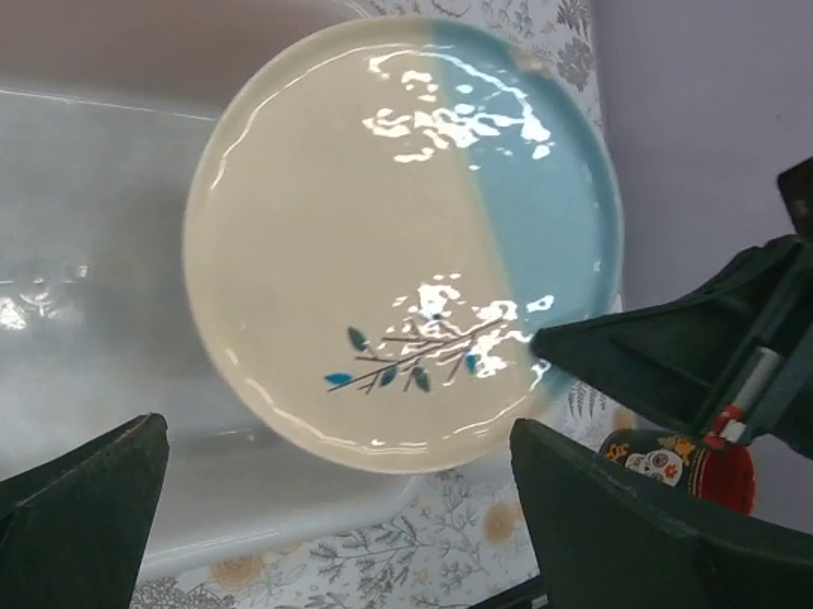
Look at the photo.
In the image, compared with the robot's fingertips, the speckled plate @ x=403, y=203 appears higher.
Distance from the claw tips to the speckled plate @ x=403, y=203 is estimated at 0.15 meters.
